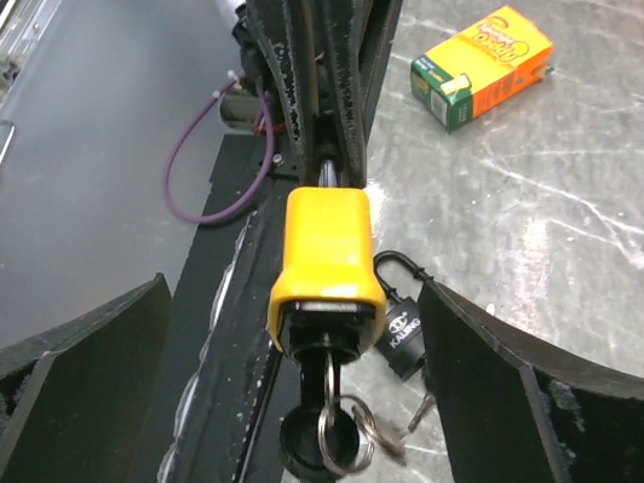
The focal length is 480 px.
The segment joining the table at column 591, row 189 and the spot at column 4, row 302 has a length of 62.8 centimetres.
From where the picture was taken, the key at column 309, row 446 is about 11.8 centimetres away.
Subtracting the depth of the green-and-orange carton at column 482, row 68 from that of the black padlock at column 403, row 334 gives -6.4 centimetres.
